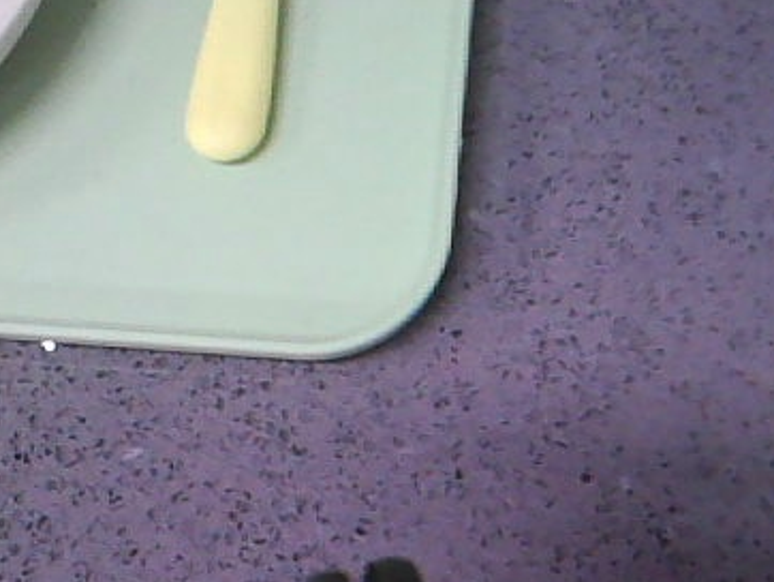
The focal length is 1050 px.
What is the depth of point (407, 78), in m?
0.290
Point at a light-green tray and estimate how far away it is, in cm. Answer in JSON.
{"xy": [56, 212], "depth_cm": 28.5}
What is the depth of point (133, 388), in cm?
27.0
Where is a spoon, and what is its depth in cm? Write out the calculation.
Pixel: (234, 80)
Endpoints: (212, 9), (277, 21)
Size in the image = √((277 − 212)² + (21 − 9)²) = 66 px
True size ≈ 1.9 cm
Depth = focal length × true size ÷ size in the image = 1050 × 1.9 ÷ 66 = 30.2 cm
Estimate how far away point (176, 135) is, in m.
0.291
